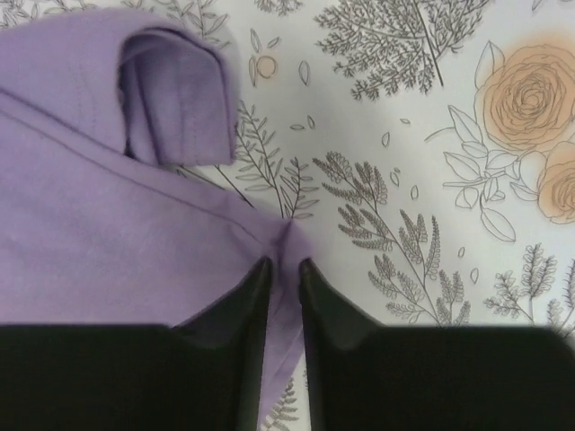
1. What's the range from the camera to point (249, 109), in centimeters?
13.4 cm
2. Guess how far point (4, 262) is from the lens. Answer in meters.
0.146 m
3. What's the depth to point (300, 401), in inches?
6.9 in
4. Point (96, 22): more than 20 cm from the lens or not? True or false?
false
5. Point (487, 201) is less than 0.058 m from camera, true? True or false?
false
